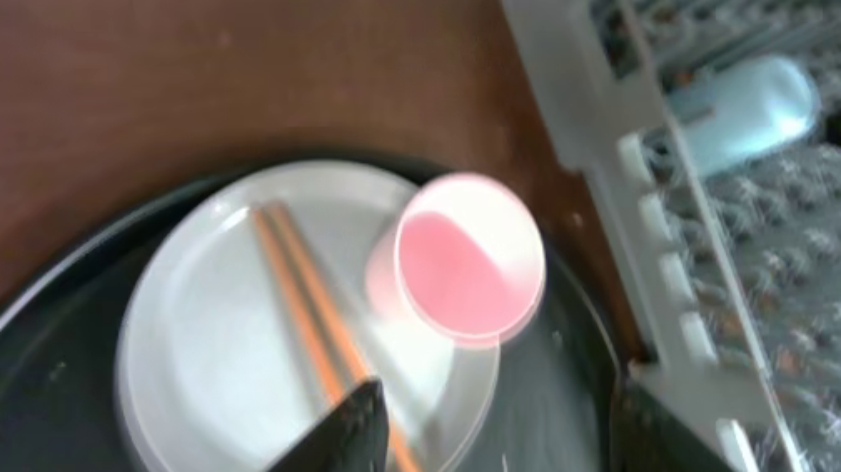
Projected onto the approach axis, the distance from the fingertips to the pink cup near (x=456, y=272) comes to 6.8 in.
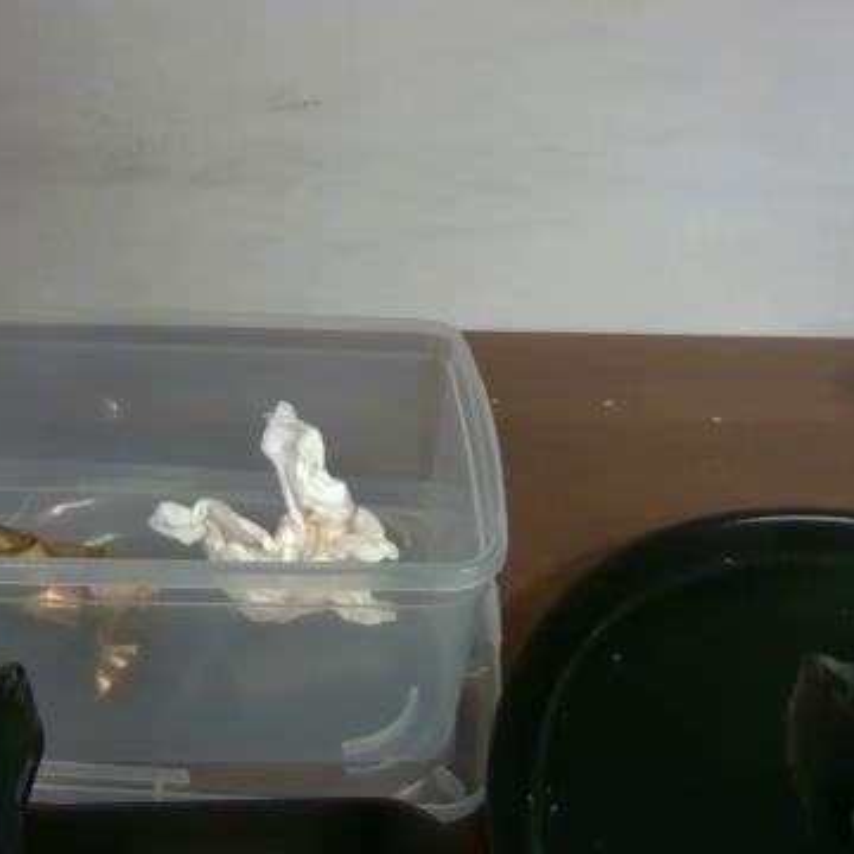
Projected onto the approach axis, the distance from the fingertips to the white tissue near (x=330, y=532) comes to 8.0 in.
